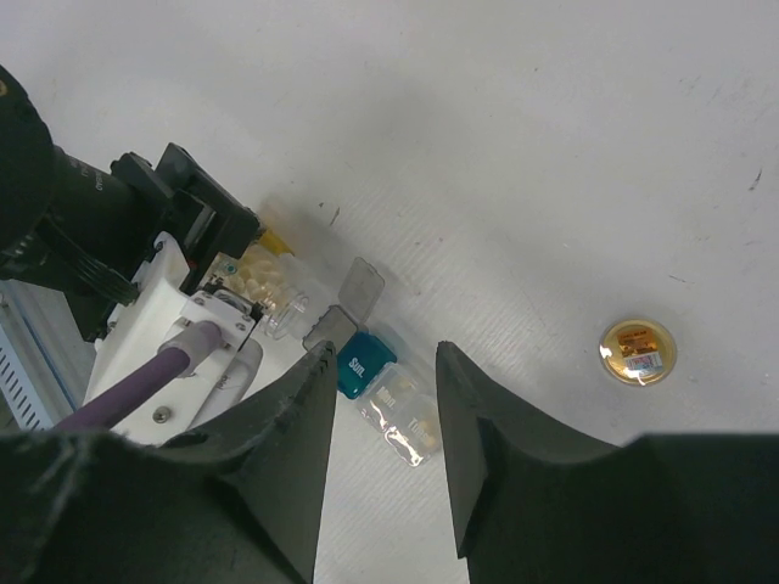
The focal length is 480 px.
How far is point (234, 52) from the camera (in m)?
0.425
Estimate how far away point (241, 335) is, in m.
0.148
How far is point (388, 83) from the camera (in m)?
0.361
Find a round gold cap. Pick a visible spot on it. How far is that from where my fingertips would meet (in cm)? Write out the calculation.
Where the fingertips would meet: at (386, 351), depth ≈ 14.9 cm
Round gold cap: at (637, 347), depth ≈ 26.0 cm
Ahead = object depth - fingertip depth = 26.0 - 14.9 = 11.1 cm
Right of the fingertips ≈ 13.7 cm
Down from the fingertips ≈ 1.1 cm
Distance = √(ahead² + right² + down²) = √(11.1² + 13.7² + 1.1²) = 17.7 cm
